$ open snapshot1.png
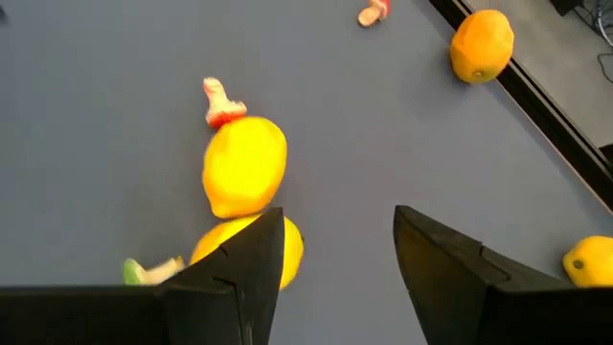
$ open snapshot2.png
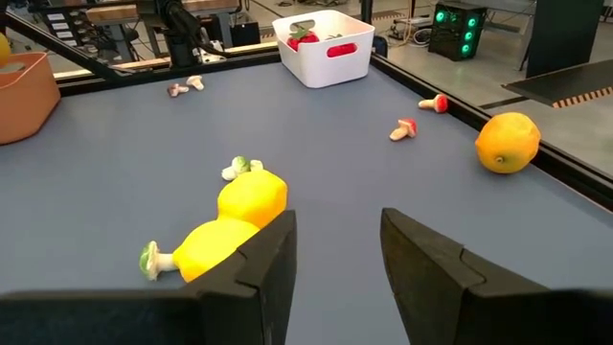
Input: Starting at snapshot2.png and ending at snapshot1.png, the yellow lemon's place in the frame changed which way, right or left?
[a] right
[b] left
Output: b
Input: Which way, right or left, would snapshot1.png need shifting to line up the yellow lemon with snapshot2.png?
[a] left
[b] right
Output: b
